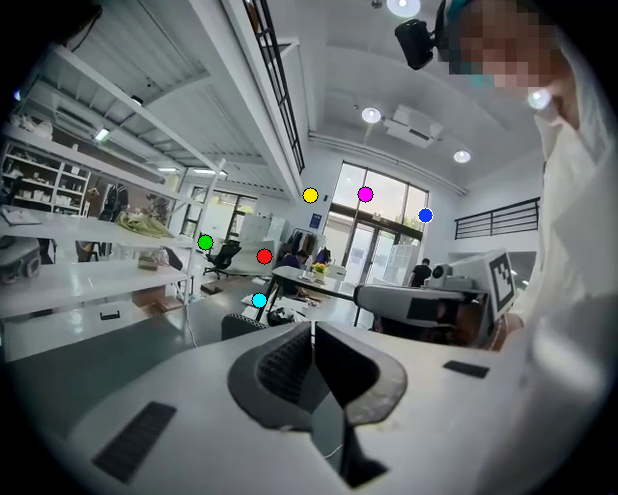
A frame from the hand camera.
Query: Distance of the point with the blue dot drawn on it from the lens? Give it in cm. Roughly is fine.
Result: 471 centimeters
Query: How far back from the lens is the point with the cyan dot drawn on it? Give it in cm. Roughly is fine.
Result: 218 centimeters
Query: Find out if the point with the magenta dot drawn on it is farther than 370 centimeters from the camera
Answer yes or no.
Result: Yes
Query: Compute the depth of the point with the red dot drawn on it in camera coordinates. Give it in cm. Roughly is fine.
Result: 412 centimeters
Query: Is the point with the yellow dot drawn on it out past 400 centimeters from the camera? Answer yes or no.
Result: Yes
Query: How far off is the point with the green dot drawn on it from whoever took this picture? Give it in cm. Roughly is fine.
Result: 502 centimeters
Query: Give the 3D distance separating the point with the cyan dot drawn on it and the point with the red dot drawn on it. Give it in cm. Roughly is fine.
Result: 209 centimeters
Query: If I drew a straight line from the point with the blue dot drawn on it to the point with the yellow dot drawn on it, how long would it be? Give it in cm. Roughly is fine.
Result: 444 centimeters
